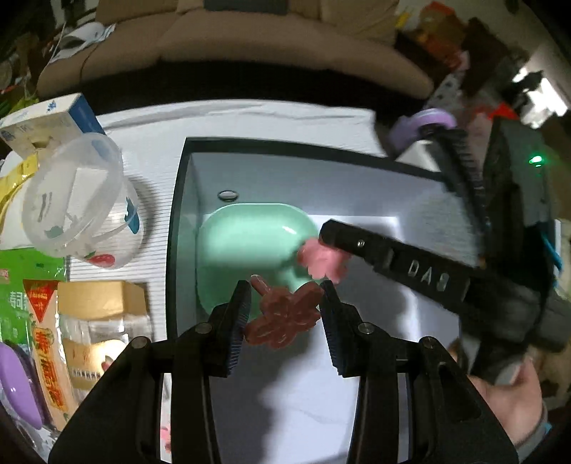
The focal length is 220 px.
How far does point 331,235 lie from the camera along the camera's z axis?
139 mm

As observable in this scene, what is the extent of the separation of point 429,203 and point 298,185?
0.581ft

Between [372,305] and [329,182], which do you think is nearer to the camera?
[329,182]

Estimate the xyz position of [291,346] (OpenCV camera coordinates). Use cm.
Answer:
(0.8, 11.9, 20.6)

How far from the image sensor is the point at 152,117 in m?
0.260

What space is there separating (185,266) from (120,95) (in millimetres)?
834

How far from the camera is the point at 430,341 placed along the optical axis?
0.063 meters

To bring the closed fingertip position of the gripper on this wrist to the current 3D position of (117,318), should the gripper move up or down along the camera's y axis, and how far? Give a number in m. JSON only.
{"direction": "down", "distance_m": 0.034}

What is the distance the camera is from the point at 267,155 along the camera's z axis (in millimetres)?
154

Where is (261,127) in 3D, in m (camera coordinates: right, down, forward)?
(-0.032, -0.152, 0.301)

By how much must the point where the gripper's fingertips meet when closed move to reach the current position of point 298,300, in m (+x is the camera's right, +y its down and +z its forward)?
(0.008, 0.001, -0.022)

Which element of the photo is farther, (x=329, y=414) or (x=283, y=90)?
(x=283, y=90)

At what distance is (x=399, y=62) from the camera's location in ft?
2.479

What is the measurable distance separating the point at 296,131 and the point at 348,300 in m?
0.248

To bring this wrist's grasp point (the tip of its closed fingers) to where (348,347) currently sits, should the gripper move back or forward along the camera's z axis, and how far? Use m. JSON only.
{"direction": "back", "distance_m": 0.064}

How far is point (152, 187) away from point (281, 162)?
0.569 feet

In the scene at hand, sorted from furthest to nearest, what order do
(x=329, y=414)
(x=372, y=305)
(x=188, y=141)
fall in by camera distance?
1. (x=372, y=305)
2. (x=329, y=414)
3. (x=188, y=141)

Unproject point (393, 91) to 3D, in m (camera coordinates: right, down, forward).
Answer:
(0.511, -0.649, 0.783)

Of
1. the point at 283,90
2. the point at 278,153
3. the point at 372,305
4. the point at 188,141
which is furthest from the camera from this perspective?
the point at 283,90

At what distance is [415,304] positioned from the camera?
259 millimetres

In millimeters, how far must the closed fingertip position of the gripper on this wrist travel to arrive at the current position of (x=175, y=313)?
65

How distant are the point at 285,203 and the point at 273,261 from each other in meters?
0.062

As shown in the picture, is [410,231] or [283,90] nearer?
[410,231]

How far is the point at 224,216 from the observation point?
21.9 cm

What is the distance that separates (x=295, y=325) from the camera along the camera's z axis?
0.111 meters

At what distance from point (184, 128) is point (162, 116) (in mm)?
46

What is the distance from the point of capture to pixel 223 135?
28.2 centimetres
